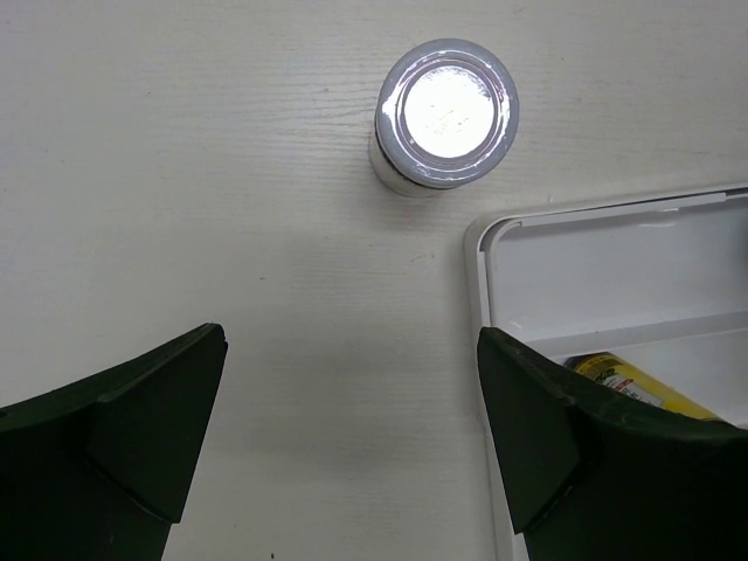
Is the robot's tool lined up with the pinkish-grey lid located at 448,108, allowing 0.029 m of error?
=> no
would 0.18 m of forward travel leave the gripper short of the pinkish-grey lid located at 448,108
=> no
from the fingertips, is the white tray located at 637,279 under 0.1 m away
=> no
